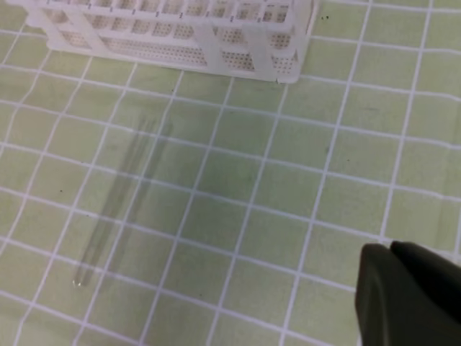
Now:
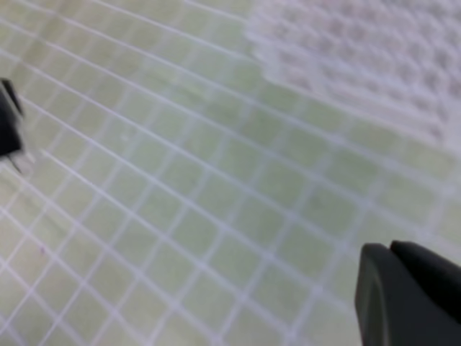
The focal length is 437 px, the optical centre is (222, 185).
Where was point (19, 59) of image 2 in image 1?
out of view
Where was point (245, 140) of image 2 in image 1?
[38, 111]
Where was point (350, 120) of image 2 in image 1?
[135, 69]
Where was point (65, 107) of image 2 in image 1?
out of view
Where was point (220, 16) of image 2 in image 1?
out of view
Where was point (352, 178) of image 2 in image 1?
[145, 121]
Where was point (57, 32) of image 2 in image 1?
out of view
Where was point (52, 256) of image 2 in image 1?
out of view
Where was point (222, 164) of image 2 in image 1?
[17, 140]
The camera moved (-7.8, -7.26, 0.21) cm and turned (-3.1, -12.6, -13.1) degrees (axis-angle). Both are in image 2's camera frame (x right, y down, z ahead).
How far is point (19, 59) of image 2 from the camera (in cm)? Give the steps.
In image 1: out of view, so can't triangulate
Depth by eye ~ 57.5 cm
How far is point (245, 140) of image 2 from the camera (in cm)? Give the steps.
In image 1: (38, 111)
Lens distortion: small
Corrected for the turn = (38, 111) rotated by (3.1, 12.6, 13.1) degrees = (163, 64)
Shift in x = 163 - 245 = -82 px
Pixels from centre = 163 - 222 = -59 px
Depth = (focal length * move right - pixels from centre * move ahead) / shift = (437 * (-7.8) - (-59) * 0.21) / (-82) = (-3408.6 - (-12.39)) / (-82) = -3396.21 / (-82) = 41.4 cm
